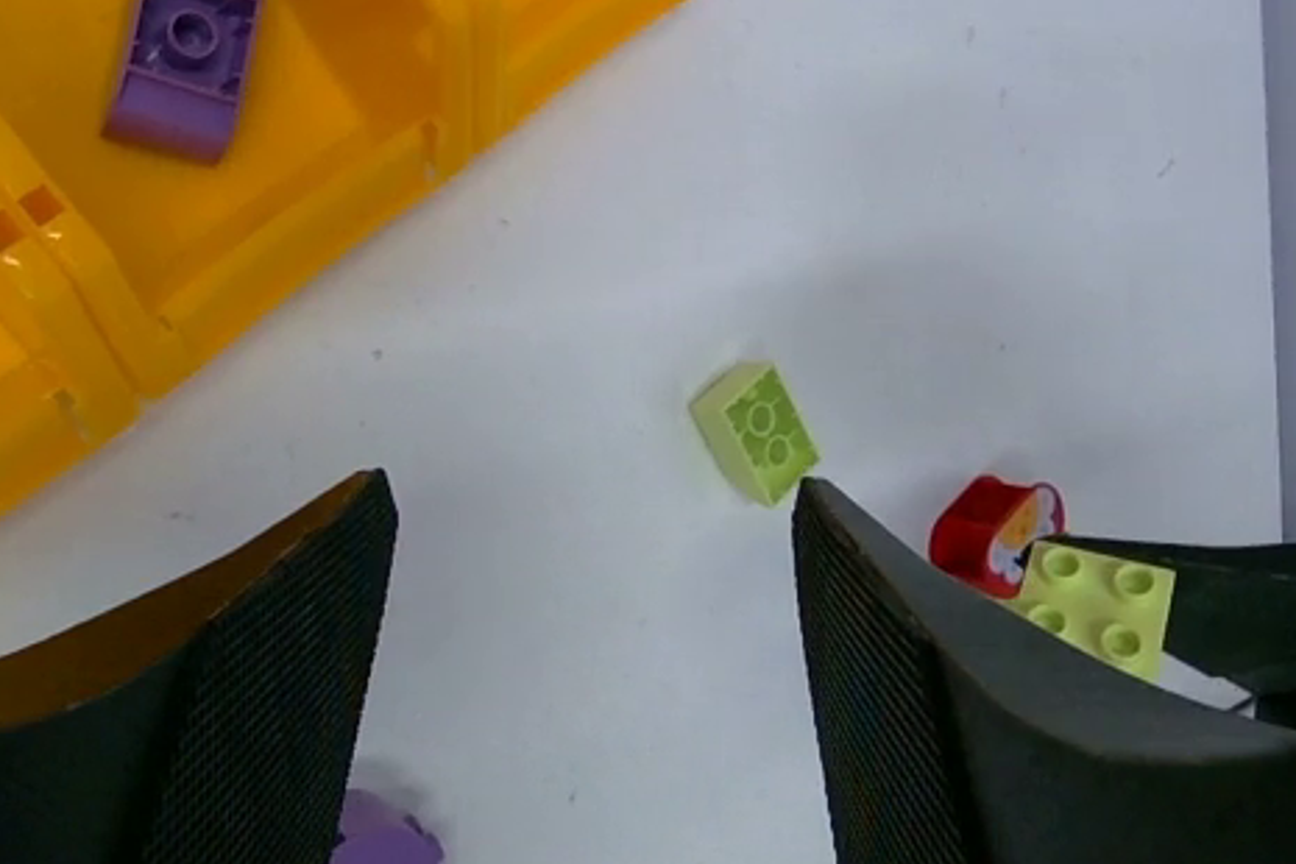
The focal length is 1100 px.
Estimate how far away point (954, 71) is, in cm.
51.1
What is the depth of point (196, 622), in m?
0.091
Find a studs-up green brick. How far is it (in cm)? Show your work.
Pixel: (756, 436)
Edge pixels: (725, 374), (785, 493)
Size in the image = sqrt((785 - 725)^2 + (493 - 374)^2) = 133 px
Real size: about 5.3 cm
Distance from the camera = focal length * real size / size in the image = 1100 * 5.3 / 133 = 43.8 cm
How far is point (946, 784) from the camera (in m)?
0.076
